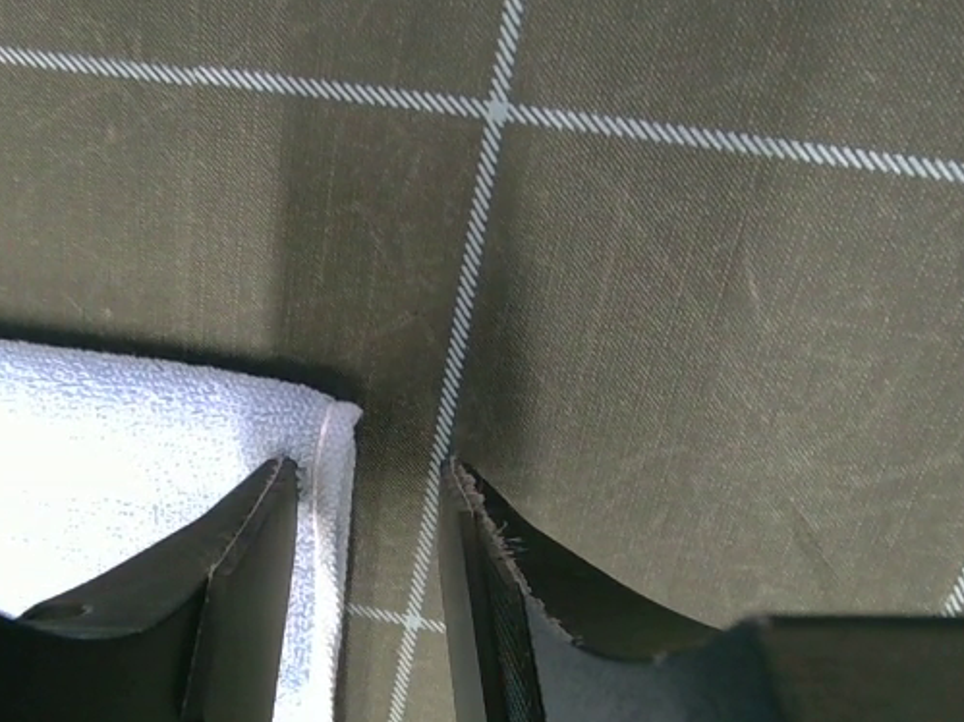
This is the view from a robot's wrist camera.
left/right distance from the fingertips to the towel at column 2, row 470
In m, please.
Answer:
left 0.080 m
What is the projected distance from the fingertips to the towel at column 2, row 470 along the approach direction in m?
Answer:
0.011 m
